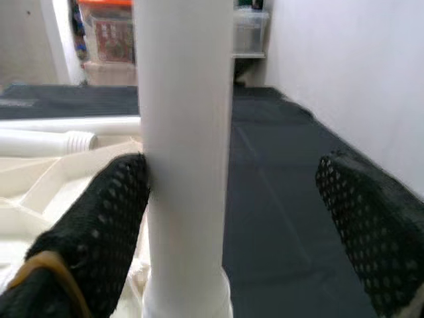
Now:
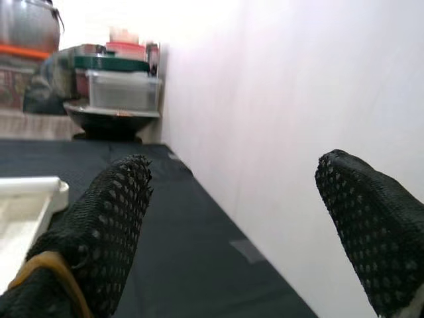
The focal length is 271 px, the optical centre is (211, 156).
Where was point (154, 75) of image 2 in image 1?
[259, 9]
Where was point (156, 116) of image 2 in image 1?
[260, 57]
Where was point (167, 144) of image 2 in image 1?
[274, 86]
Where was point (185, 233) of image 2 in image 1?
hidden
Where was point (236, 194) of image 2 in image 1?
[386, 137]
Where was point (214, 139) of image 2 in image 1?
[349, 73]
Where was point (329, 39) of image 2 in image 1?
out of view
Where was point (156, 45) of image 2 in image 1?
out of view
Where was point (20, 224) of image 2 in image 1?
hidden
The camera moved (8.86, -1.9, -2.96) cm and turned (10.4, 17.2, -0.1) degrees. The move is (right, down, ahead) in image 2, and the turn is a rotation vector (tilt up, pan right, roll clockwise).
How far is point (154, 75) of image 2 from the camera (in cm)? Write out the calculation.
In image 1: (259, 9)
Lens distortion: small
Without the rotation = (259, 9) rotated by (-10.4, -17.2, 0.1) degrees = (176, 69)
Shift in x = 176 - 154 = 22 px
Pixels from centre = 176 - 211 = -35 px
Depth = (focal length * move right - pixels from centre * move ahead) / shift = (271 * 8.86 - (-35) * (-2.96)) / 22 = (2401.06 - 103.6) / 22 = 2297.46 / 22 = 104.4 cm
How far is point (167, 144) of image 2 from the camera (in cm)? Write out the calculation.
In image 1: (274, 86)
Lens distortion: small
Without the rotation = (274, 86) rotated by (-10.4, -17.2, 0.1) degrees = (191, 138)
Shift in x = 191 - 167 = 24 px
Pixels from centre = 191 - 211 = -20 px
Depth = (focal length * move right - pixels from centre * move ahead) / shift = (271 * 8.86 - (-20) * (-2.96)) / 24 = (2401.06 - 59.2) / 24 = 2341.86 / 24 = 97.6 cm
